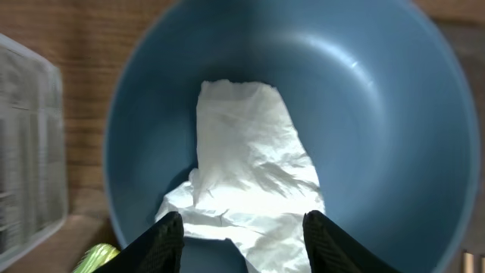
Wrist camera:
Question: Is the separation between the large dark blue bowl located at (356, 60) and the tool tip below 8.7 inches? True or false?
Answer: true

